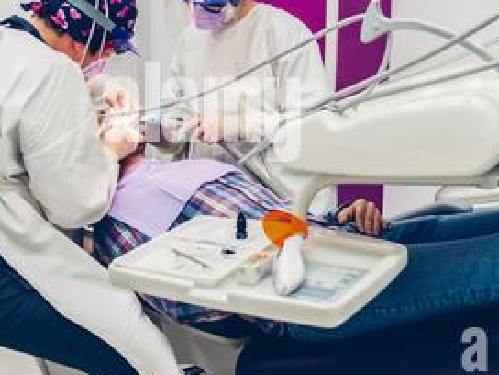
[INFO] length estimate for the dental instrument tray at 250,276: 491mm.
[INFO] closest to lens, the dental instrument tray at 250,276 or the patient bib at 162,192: The dental instrument tray.
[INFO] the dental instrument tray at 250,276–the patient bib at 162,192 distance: 503mm.
